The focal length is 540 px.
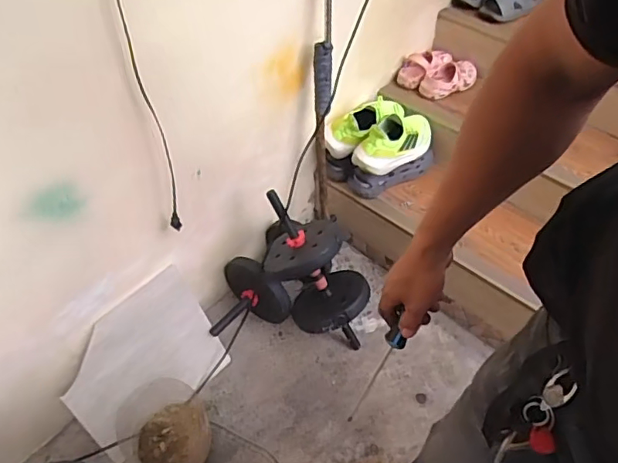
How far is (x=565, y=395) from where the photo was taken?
53.7 centimetres

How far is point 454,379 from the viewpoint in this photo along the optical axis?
55.12 inches

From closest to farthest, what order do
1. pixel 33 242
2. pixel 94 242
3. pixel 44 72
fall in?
pixel 44 72 → pixel 33 242 → pixel 94 242

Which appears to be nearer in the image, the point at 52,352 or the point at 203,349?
the point at 52,352

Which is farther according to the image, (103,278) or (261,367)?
(261,367)

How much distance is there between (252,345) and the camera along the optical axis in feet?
4.71

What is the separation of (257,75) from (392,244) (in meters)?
0.62

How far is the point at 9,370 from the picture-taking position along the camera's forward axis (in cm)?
103.7

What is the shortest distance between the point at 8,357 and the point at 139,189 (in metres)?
0.40

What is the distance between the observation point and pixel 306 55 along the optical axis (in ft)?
4.06

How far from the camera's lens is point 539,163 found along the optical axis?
51.0 centimetres

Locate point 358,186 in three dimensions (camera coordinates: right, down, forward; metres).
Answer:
(0.140, -0.129, 1.524)

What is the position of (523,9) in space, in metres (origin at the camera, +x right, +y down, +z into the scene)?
(0.643, -0.666, 1.607)

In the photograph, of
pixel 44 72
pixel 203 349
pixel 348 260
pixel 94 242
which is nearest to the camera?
pixel 44 72

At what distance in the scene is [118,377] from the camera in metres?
1.20

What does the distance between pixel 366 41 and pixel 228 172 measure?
2.000ft

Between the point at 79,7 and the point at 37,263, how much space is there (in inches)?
17.40

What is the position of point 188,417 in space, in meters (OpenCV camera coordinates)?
(-0.264, 0.406, 1.170)

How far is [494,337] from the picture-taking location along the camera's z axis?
143.9cm

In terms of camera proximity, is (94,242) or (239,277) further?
(239,277)

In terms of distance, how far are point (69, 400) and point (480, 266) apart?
1006mm

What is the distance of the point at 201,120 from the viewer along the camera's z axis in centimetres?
111.2

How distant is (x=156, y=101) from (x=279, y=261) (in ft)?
1.52
